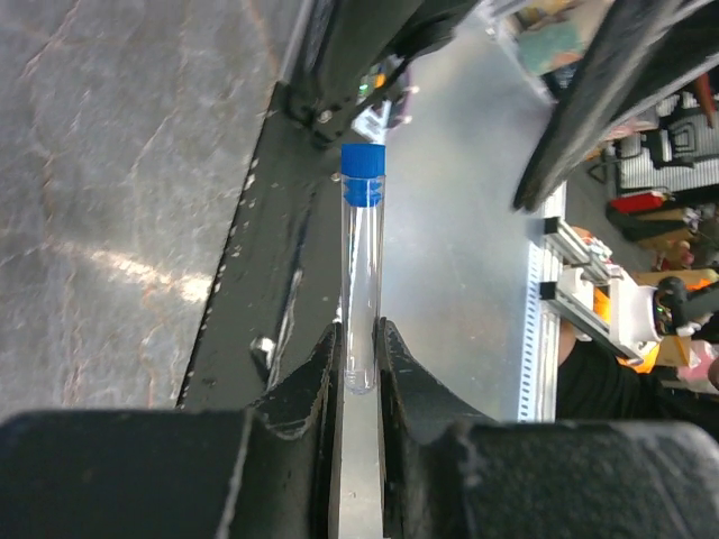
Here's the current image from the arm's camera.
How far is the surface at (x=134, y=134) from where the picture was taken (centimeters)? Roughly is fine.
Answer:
roughly 28 centimeters
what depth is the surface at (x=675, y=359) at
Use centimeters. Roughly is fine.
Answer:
roughly 276 centimeters
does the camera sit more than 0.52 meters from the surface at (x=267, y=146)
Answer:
no
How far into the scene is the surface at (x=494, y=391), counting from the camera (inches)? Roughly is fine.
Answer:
roughly 22 inches
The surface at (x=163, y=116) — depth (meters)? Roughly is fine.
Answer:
roughly 0.30 meters
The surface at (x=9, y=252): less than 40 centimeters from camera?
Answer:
yes
